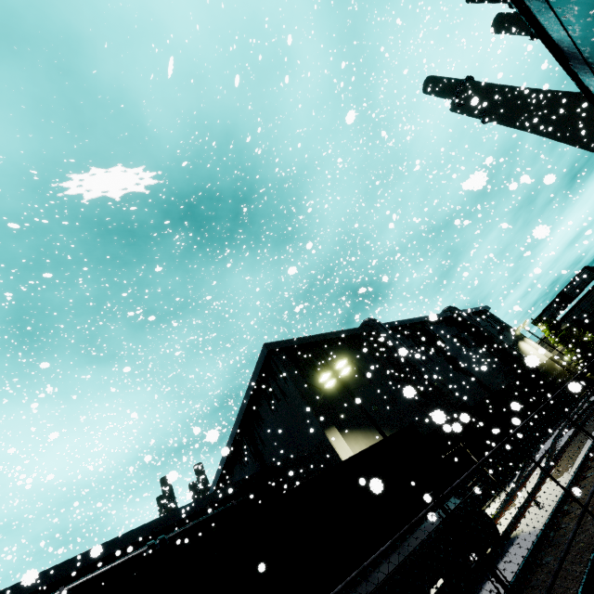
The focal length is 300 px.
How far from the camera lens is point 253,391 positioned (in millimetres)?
25109

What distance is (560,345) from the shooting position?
40031 millimetres

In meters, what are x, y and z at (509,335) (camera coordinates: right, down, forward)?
(31.02, 5.63, 43.44)

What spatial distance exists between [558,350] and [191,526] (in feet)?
154

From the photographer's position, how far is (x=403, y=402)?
24.2m

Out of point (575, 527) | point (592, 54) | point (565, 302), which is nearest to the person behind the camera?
point (592, 54)

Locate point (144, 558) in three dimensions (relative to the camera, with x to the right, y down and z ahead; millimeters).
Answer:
(-9213, 15766, 17922)

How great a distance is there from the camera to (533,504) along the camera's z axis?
10406mm

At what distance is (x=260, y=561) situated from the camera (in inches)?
259

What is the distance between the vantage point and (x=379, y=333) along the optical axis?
29.3 m

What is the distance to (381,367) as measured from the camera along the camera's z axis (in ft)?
89.0

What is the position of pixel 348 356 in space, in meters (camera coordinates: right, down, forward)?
(4.64, 5.39, 26.75)

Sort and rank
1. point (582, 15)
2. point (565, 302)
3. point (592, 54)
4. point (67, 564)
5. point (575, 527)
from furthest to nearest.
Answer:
point (565, 302)
point (67, 564)
point (575, 527)
point (592, 54)
point (582, 15)

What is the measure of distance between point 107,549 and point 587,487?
953 inches

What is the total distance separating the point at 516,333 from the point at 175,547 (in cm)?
4873

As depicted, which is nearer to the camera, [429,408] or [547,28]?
[547,28]

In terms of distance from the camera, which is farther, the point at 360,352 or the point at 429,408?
the point at 360,352

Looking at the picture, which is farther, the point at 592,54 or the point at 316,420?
the point at 316,420

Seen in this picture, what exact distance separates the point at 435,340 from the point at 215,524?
2694 centimetres

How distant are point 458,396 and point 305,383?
12505mm

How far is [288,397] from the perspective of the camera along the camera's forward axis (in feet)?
74.4

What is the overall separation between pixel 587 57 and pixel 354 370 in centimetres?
2485

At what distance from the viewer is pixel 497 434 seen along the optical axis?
2477cm
